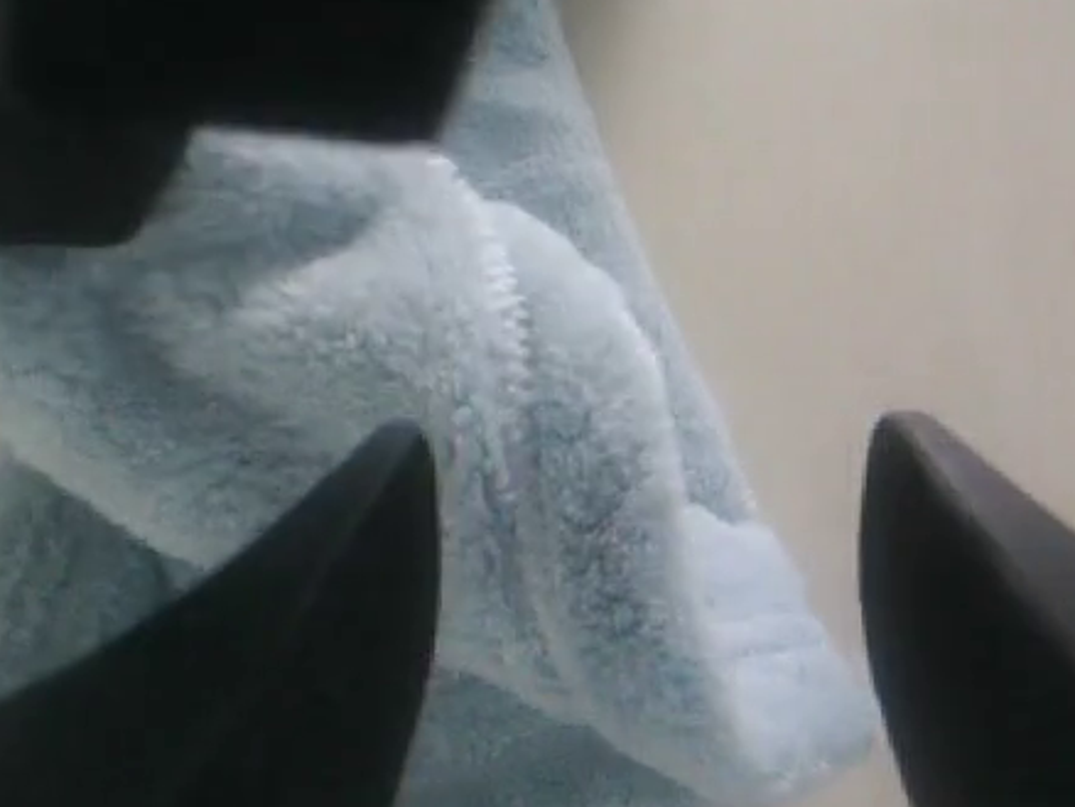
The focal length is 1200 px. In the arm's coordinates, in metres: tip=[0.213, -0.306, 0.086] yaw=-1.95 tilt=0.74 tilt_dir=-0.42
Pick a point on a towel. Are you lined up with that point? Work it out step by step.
Towel: at (641, 688)
Spot straight below the gripper: (641, 637)
Error right in the image ≈ -0.001 m
Error up in the image ≈ -0.009 m
Image right, in the arm's axes = (cos(yaw), sin(yaw)) = (cos(-1.95), sin(-1.95)) = (-0.370, -0.929)
Image up, in the arm's axes = (-sin(yaw), cos(yaw)) = (0.929, -0.370)
Move = error right × image right + error up × image up = -0.001 × (-0.370, -0.929) + (-0.009) × (0.929, -0.370) = (-0.008, 0.004) m
New position = tip + move = (0.213, -0.306) + (-0.008, 0.004) = (0.205, -0.302) m
Distance to move = √((-0.008)² + 0.004²) = 0.009 m
Lined up (within 0.02 m)? 0.009 < 0.02, so yes
